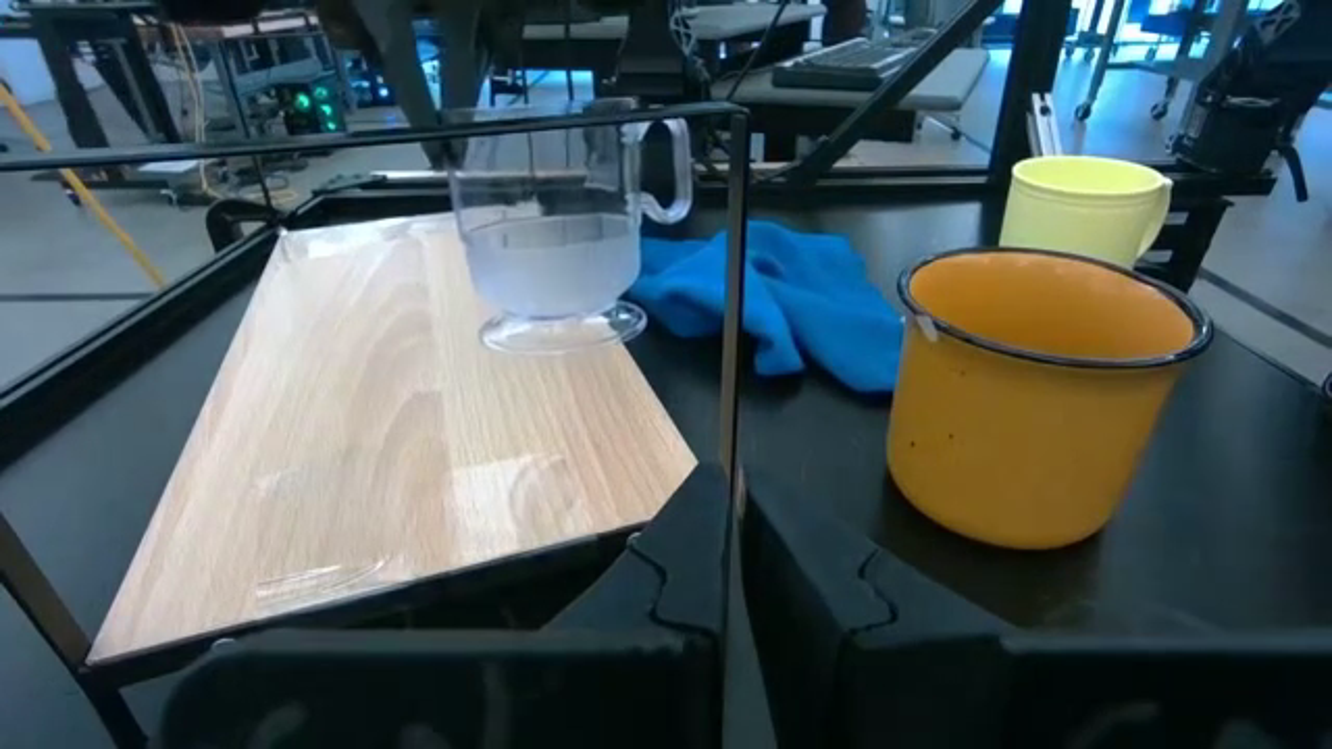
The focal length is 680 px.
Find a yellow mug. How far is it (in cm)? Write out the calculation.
Location: (1089, 200)
Edges: (1010, 194), (1163, 220)
Apparent size = √((1163 - 1010)² + (220 - 194)²) = 155 px
Real size ≈ 10.2 cm
Depth = focal length × real size / apparent size = 680 × 10.2 / 155 = 44.7 cm
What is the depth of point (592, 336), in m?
0.372
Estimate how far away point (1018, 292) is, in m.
0.314
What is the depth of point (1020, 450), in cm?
25.8
